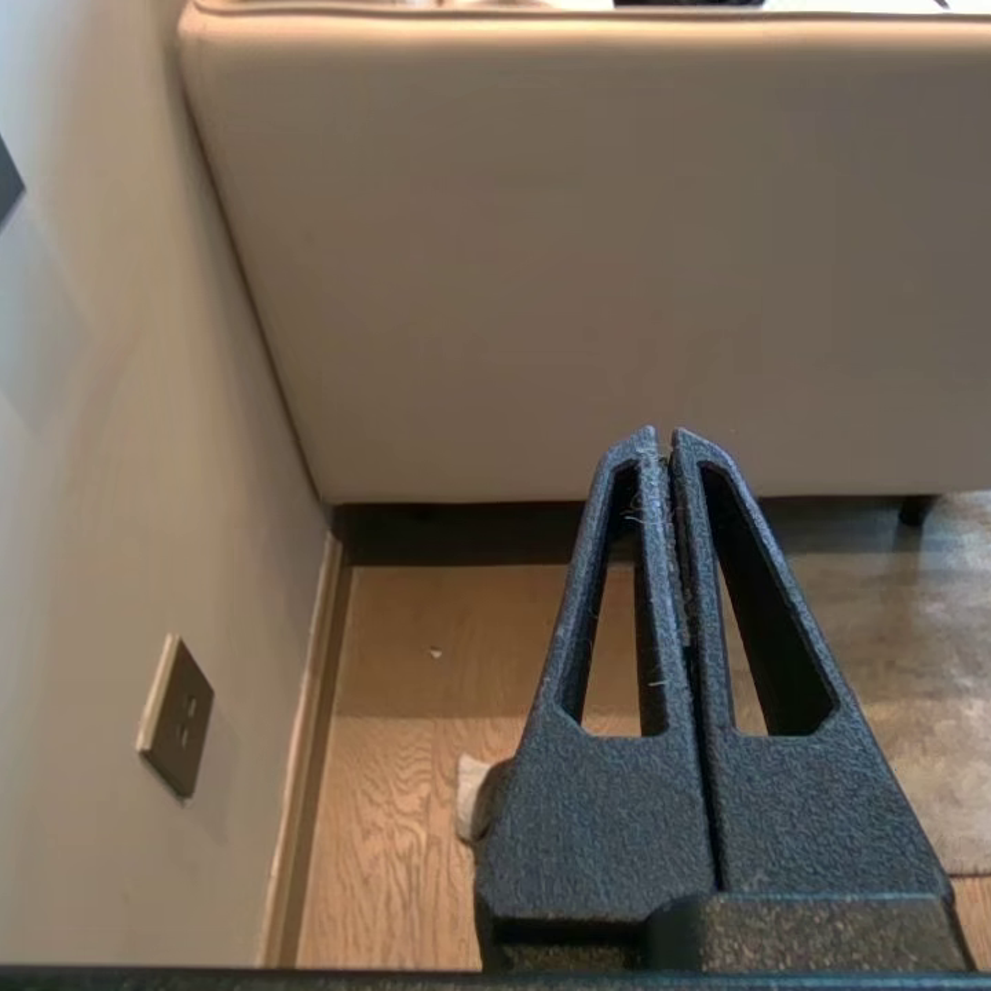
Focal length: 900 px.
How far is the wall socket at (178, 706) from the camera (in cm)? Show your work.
Real span ≈ 8.7 cm
Edges: (162, 779), (190, 653)
Apparent span = √((190 − 162)² + (779 − 653)²) = 129 px
Depth = focal length × real span ÷ apparent span = 900 × 8.7 ÷ 129 = 60.7 cm
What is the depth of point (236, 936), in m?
0.736
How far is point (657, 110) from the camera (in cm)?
66.7
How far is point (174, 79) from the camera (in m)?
0.629
